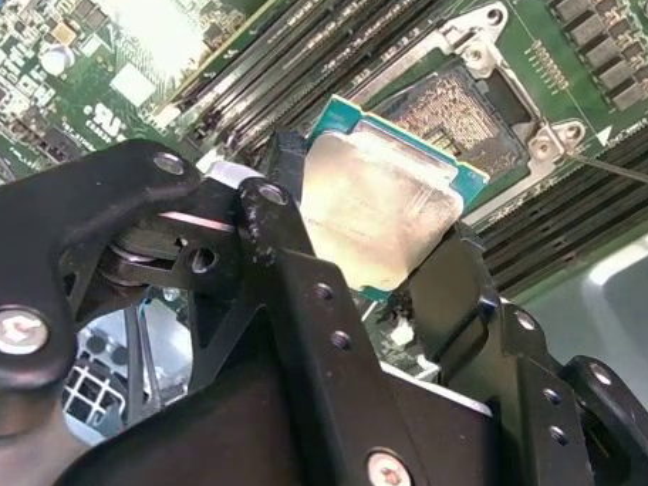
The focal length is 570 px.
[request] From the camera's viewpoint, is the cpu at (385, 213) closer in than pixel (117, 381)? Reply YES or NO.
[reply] YES
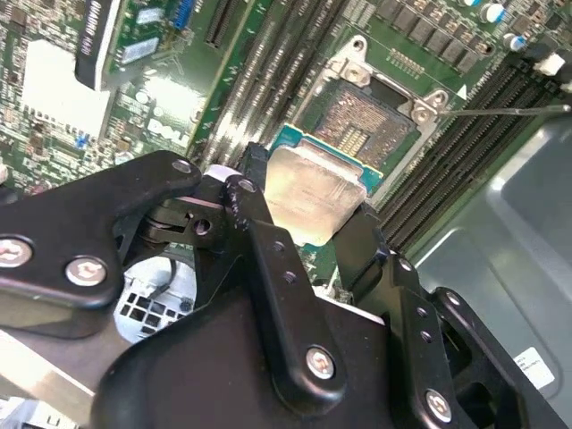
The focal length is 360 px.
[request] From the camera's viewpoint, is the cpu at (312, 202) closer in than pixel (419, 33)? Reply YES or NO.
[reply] YES
